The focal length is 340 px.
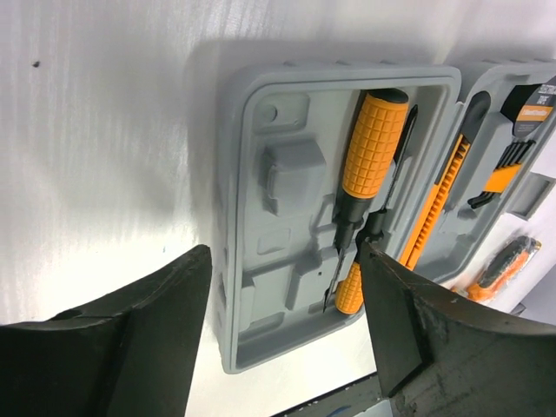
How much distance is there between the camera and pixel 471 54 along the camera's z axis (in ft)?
0.618

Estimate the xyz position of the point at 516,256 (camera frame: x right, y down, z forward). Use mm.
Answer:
(292, 59, 418)

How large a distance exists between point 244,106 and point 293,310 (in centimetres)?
15.1

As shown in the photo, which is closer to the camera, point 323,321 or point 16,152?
point 16,152

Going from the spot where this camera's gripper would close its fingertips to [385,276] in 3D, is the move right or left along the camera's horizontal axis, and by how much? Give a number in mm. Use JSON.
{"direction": "right", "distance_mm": 32}

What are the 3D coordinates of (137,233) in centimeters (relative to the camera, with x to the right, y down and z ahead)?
(-6.6, 1.1, 15.3)

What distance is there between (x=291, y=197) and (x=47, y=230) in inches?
4.01

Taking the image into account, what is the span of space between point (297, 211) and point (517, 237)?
380mm

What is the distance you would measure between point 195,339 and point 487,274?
1.405ft

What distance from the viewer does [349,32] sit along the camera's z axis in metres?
0.145

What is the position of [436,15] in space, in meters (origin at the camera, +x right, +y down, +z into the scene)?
(0.074, -0.093, 0.161)

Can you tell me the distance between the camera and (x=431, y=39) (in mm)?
168

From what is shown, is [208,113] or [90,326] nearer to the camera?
[90,326]

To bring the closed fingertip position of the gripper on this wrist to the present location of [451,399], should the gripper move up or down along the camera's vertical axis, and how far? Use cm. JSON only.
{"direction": "down", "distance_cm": 1.9}

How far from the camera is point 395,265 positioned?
115mm

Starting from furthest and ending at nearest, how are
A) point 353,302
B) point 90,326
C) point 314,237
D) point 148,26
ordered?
point 353,302 > point 314,237 > point 148,26 > point 90,326

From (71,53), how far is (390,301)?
0.124 m

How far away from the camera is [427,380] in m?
0.077

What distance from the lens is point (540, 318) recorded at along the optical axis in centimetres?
73.1

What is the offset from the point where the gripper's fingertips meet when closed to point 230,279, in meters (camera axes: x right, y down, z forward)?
(-0.027, 0.016, 0.023)

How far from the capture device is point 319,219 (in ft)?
0.645

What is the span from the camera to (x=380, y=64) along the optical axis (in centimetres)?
14.6

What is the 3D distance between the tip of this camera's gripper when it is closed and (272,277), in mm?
58

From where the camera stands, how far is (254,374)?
294 millimetres

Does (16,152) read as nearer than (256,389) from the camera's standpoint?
Yes

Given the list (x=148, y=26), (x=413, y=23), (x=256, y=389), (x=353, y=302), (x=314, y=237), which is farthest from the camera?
(x=256, y=389)

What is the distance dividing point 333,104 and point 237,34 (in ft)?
0.179
